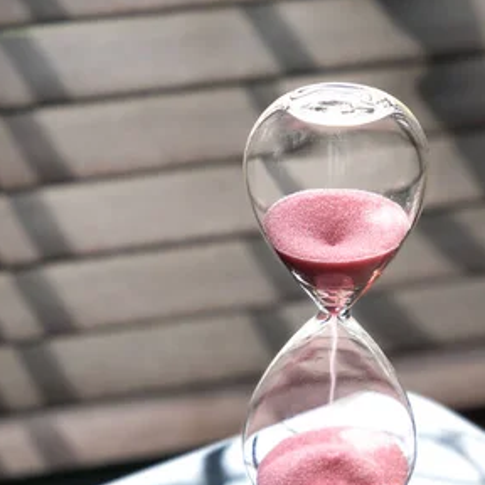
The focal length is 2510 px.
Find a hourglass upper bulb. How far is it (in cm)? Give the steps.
Position in the image: (335, 186)
Opposite edges: (334, 312), (337, 83)
Span in the image = √((337 - 334)² + (312 - 83)²) = 229 px
Physical span ≈ 7.3 cm
Depth = focal length · physical span / span in the image = 2510 · 7.3 / 229 = 80.0 cm
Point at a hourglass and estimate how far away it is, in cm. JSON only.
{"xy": [335, 258], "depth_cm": 79.1}
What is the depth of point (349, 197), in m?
0.80
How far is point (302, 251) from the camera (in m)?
0.80
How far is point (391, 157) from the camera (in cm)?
79.0
